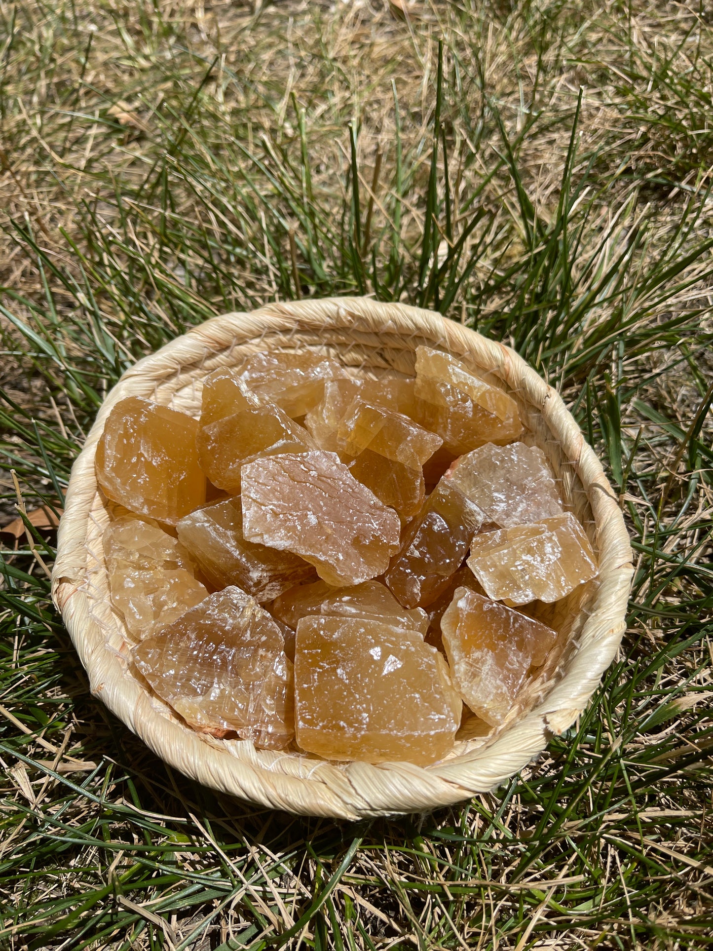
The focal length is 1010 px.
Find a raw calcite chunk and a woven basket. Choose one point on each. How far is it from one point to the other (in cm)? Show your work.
Raw calcite chunk: at (371, 693), depth ≈ 32.9 cm
Woven basket: at (304, 773), depth ≈ 32.8 cm
Offset in the image plane ≈ 3.4 cm
Depth offset = 32.9 - 32.8 = 0.1 cm
Straight-line distance = √(offset in the image plane² + depth offset²) = √(3.4² + 0.1²) = 3.4 cm
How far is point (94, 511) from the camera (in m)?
0.381
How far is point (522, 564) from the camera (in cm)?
35.3
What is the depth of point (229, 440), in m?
0.376
